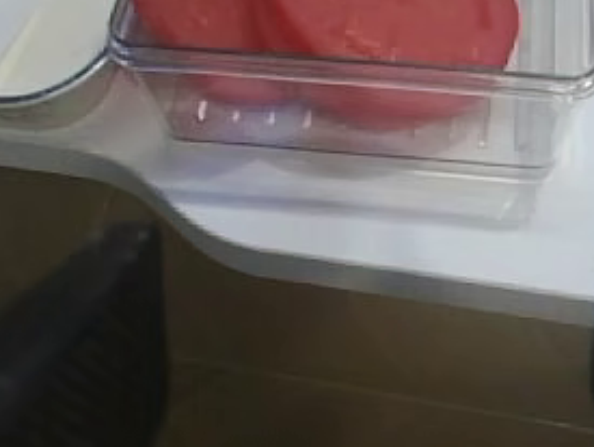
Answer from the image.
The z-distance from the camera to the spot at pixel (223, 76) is 0.286 m.
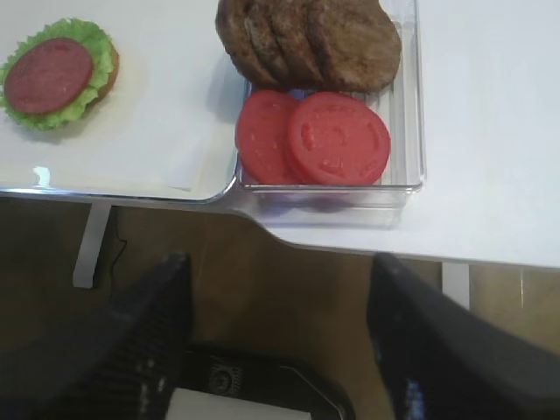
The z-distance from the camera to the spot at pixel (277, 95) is 0.337 m.
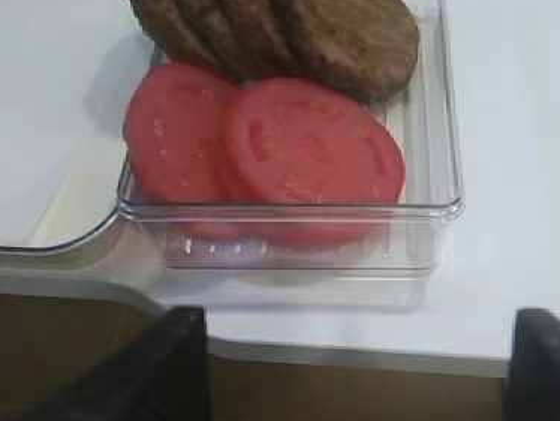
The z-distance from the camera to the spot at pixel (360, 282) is 0.312 m.
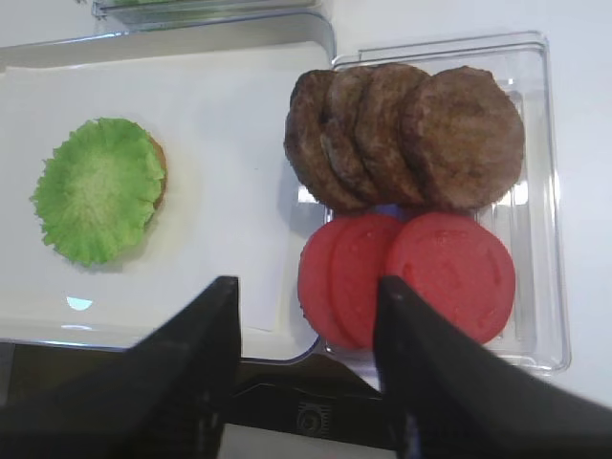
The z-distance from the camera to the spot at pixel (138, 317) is 0.361 m.
